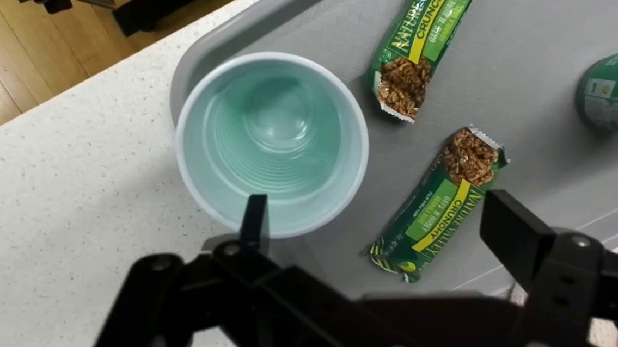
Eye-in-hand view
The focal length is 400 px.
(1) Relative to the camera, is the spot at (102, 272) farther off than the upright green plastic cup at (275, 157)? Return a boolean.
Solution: True
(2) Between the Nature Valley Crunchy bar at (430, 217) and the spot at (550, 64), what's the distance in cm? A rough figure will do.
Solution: 14 centimeters
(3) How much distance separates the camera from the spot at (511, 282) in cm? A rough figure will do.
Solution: 34 centimeters
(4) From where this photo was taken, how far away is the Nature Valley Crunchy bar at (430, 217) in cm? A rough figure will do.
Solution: 31 centimeters
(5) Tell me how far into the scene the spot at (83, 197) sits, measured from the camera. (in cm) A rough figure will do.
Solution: 32 centimeters
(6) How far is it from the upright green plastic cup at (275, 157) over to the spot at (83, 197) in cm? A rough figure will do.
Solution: 17 centimeters
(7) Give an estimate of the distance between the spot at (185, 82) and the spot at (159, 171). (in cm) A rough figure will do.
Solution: 8 centimeters
